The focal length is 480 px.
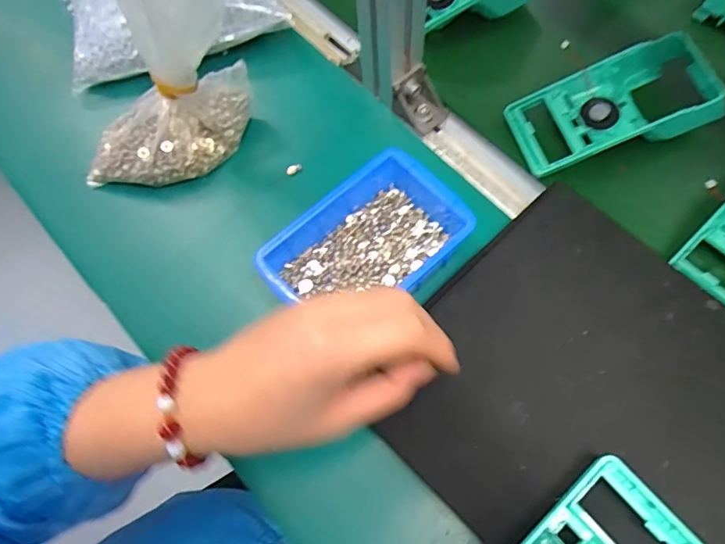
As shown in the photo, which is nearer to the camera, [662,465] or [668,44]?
[662,465]

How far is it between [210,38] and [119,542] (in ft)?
1.23

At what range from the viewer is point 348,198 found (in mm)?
394

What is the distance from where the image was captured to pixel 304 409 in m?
0.25

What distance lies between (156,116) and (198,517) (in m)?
0.33

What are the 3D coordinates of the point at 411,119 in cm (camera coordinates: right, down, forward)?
(4.7, -14.3, 45.5)

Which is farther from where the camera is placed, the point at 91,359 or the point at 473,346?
the point at 473,346

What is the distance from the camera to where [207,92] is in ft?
1.41

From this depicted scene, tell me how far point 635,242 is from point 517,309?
11.2 cm

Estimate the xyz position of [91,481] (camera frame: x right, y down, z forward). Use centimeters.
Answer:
(-15.1, 11.7, 28.3)

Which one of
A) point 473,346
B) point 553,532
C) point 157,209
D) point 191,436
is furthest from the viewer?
point 157,209

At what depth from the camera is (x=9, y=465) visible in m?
0.25

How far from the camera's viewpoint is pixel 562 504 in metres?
0.29

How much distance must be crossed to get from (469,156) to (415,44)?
0.11 m

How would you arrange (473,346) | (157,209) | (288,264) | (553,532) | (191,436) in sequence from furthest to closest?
(157,209)
(288,264)
(473,346)
(553,532)
(191,436)

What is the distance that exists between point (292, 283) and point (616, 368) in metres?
0.25

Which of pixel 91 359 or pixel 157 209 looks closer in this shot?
pixel 91 359

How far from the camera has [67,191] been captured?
0.44m

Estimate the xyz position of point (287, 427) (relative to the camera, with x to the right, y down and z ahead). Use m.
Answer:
(-0.038, 0.080, 0.252)

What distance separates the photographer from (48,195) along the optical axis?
436 millimetres

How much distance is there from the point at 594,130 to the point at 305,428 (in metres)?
0.37

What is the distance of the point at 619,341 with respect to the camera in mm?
344

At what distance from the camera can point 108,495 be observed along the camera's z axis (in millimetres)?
295
